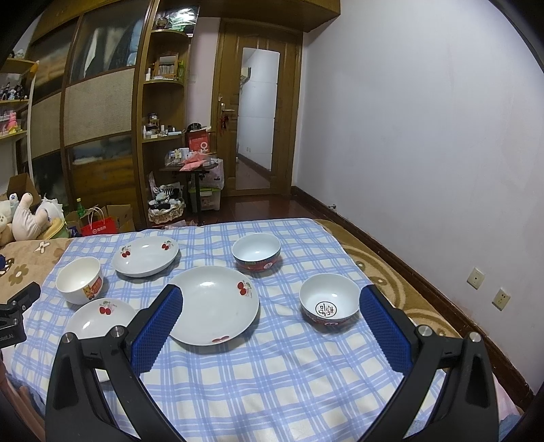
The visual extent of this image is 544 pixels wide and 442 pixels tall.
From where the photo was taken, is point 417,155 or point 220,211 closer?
point 417,155

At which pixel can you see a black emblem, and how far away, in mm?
(328,306), 371 mm

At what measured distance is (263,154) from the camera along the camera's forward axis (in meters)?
2.212

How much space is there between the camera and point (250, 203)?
2137 millimetres

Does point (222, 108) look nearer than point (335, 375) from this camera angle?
No

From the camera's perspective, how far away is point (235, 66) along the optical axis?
5.371ft

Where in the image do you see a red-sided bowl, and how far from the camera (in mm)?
[256,251], 501 mm

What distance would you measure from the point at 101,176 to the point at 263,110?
1.683 m

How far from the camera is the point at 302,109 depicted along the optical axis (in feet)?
6.772

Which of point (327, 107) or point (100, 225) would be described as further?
point (327, 107)

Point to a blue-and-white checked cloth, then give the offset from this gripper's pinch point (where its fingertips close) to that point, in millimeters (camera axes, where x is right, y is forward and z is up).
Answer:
(258,367), offset (-21, 133, -176)

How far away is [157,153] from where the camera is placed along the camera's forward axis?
4.657ft

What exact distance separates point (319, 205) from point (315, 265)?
1590 mm

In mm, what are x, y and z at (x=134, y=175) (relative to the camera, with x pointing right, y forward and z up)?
(-1004, 1263, 364)

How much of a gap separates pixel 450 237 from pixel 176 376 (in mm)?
1236

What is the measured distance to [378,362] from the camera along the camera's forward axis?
0.824 ft

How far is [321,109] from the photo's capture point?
1.741 m

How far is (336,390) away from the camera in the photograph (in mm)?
217

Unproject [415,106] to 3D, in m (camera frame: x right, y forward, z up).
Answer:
(0.842, 0.866, 0.694)

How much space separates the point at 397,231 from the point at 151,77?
6.521 feet
